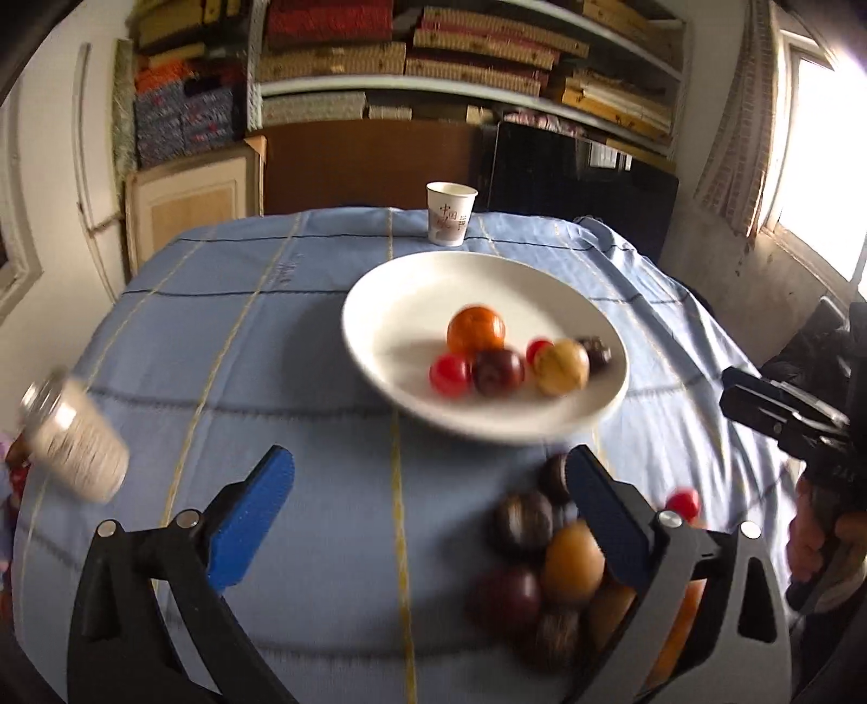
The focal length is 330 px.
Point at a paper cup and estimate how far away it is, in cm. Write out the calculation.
Pixel: (450, 214)
Opposite edges: (427, 214), (471, 214)
Span in the image = 471 - 427 = 44 px
Physical span ≈ 6.2 cm
Depth = focal length · physical span / span in the image = 330 · 6.2 / 44 = 46.5 cm
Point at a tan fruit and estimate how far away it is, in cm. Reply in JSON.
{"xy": [561, 365], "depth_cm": 23.3}
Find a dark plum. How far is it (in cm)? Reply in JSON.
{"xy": [497, 371], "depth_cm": 22.9}
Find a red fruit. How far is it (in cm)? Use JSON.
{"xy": [450, 373], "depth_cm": 23.2}
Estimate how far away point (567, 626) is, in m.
0.119
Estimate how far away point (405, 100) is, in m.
1.026
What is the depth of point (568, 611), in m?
0.127
